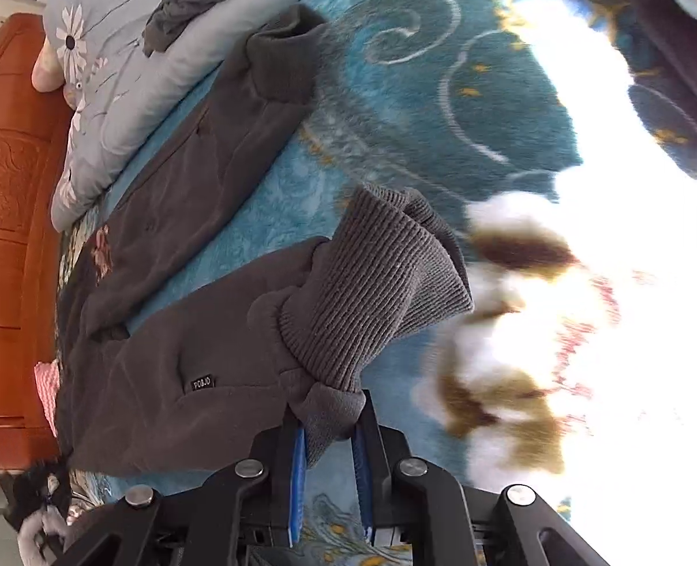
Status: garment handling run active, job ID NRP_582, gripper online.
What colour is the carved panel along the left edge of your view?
The carved panel is orange-brown.
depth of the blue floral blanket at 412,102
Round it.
About 20 cm
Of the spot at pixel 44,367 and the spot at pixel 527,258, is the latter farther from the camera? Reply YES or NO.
NO
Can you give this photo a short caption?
Gripper pinching a garment's ribbed cuff
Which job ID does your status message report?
NRP_582
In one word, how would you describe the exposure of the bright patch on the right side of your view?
Overexposed
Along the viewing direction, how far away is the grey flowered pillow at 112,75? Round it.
About 56 cm
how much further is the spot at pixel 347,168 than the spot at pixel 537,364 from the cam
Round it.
About 8 cm
